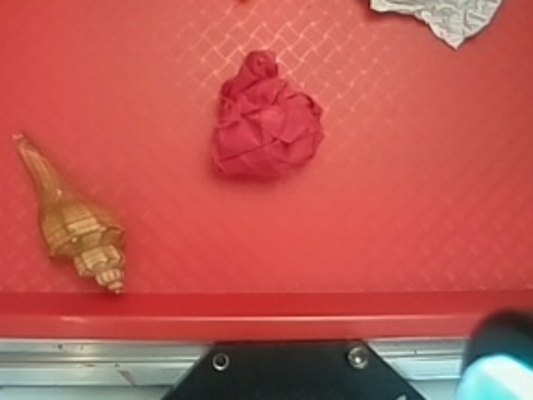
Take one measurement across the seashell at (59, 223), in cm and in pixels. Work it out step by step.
Real span ≈ 2.4 cm
Edges: (44, 241), (84, 197)
Apparent span = sqrt((84 - 44)^2 + (241 - 197)^2) = 59 px
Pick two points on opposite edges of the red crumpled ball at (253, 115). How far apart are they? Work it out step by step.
Real span ≈ 4.2 cm
Edges: (217, 115), (321, 115)
Apparent span = 321 - 217 = 104 px
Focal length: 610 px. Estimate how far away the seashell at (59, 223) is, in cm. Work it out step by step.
Distance from the camera = focal length * real span / apparent span = 610 * 2.4 / 59 = 24.8 cm
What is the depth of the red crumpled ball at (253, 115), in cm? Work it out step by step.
Distance from the camera = focal length * real span / apparent span = 610 * 4.2 / 104 = 24.6 cm
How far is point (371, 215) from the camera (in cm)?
27.2
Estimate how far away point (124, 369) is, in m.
0.265
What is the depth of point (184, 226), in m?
0.270
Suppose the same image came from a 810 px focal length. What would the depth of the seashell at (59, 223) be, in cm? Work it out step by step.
Distance from the camera = focal length * real span / apparent span = 810 * 2.4 / 59 = 32.9 cm
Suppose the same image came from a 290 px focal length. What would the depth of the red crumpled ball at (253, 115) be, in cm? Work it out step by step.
Distance from the camera = focal length * real span / apparent span = 290 * 4.2 / 104 = 11.7 cm
